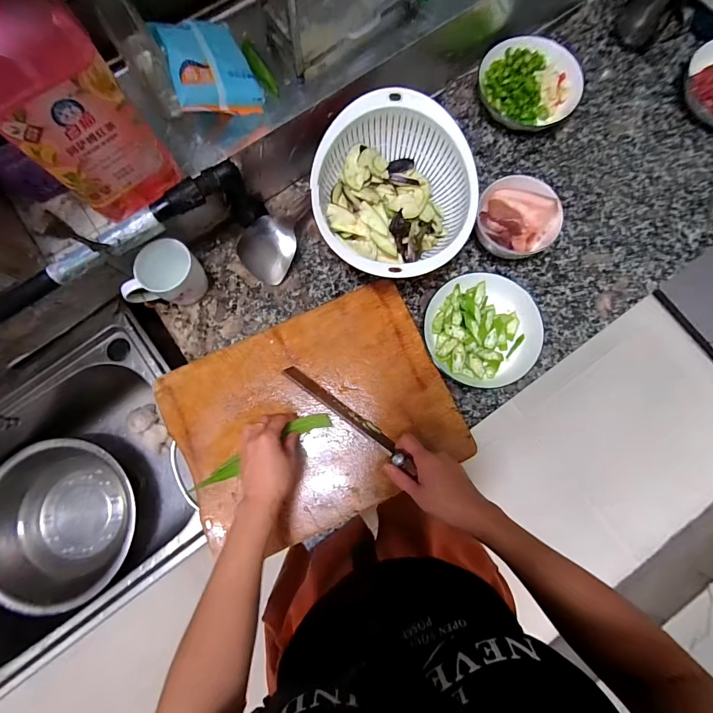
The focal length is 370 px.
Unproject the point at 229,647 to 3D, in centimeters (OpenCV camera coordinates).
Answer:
(-11.5, 26.2, 33.2)

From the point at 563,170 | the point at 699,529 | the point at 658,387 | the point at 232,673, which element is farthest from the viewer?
the point at 658,387

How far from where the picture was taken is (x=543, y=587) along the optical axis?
350 millimetres

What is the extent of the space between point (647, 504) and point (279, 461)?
1.340 metres

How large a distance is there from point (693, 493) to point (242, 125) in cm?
157.9

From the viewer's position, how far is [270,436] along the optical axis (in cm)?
45.1

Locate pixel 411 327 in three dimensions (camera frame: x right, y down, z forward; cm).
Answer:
(8.3, -4.4, 55.3)

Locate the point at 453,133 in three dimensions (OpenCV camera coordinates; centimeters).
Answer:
(13.8, -31.6, 52.3)

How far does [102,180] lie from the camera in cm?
41.0

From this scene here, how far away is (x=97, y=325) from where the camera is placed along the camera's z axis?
58.1 cm

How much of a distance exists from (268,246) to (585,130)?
572mm

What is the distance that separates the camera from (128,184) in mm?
438

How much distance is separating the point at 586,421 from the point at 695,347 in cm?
43.3

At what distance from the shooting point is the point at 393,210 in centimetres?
53.5

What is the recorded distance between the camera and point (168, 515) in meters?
0.701

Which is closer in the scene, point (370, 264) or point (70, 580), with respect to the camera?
point (370, 264)

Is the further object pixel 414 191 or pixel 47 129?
pixel 414 191

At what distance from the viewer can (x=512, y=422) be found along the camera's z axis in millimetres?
1472

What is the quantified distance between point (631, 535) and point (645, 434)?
1.159 feet

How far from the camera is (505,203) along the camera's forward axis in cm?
55.1

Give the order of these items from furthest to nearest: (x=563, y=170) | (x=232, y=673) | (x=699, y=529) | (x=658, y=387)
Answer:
1. (x=658, y=387)
2. (x=699, y=529)
3. (x=563, y=170)
4. (x=232, y=673)

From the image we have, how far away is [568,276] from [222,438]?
586 millimetres
